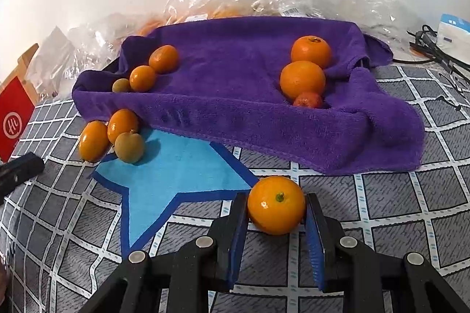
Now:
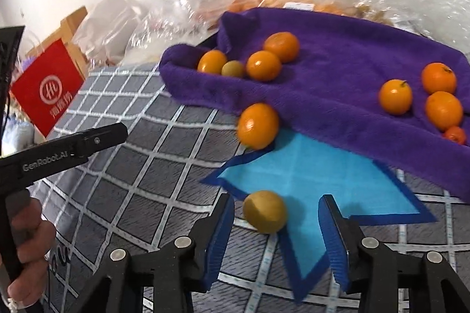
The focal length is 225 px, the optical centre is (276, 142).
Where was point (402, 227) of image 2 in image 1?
[226, 203]
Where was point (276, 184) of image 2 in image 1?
[129, 172]
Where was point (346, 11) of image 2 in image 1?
[240, 13]
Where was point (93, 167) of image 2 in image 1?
[31, 179]
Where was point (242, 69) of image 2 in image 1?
[127, 84]
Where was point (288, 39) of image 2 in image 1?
[166, 50]
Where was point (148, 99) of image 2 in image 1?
[69, 121]
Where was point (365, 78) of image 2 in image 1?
[232, 70]
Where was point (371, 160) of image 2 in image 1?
[209, 142]
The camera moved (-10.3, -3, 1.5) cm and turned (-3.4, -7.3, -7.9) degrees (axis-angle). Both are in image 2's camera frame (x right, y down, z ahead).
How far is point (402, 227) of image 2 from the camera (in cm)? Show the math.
Same point in image 1: (226, 203)
Lens distortion: too large to triangulate
Depth ≈ 12.6 cm
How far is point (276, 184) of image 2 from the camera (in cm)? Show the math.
Same point in image 1: (129, 172)
Lens distortion: too large to triangulate
Depth ≈ 15.8 cm
